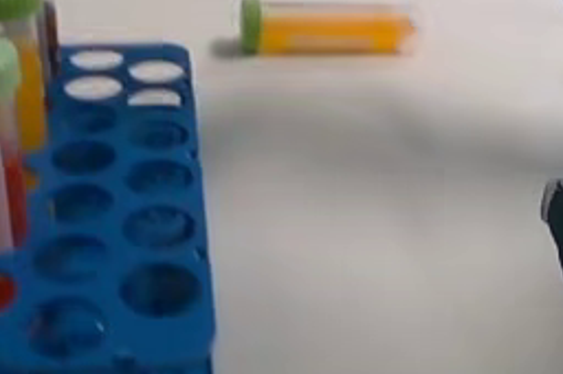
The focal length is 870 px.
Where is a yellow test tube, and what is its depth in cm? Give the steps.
Pixel: (273, 27)
Edge pixels: (243, 26), (414, 26)
Size in the image = 414 - 243 = 171 px
Real size: about 11.3 cm
Depth = focal length * real size / size in the image = 870 * 11.3 / 171 = 57.5 cm
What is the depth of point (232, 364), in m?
0.32
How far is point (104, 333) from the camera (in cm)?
27.5
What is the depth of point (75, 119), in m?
0.40
